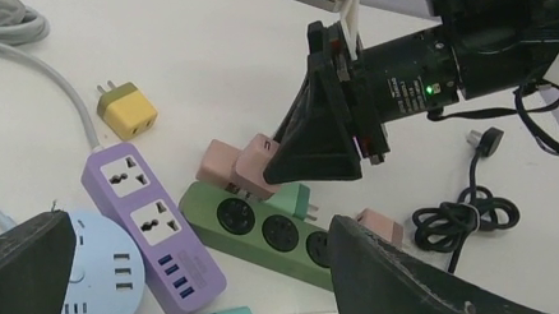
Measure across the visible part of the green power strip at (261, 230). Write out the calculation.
True span ≈ 5.3 cm
Opposite edges: (250, 261), (270, 207)
Span in pixels = √((270 - 250)² + (261 - 207)²) = 58 px
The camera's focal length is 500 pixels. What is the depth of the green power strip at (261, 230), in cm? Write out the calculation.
Depth = focal length · true span / span in pixels = 500 · 5.3 / 58 = 45.7 cm
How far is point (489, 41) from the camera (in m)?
0.318
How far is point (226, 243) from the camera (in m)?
0.447
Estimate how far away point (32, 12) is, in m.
0.512
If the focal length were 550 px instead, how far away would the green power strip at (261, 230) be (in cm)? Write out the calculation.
Depth = focal length · true span / span in pixels = 550 · 5.3 / 58 = 50.3 cm
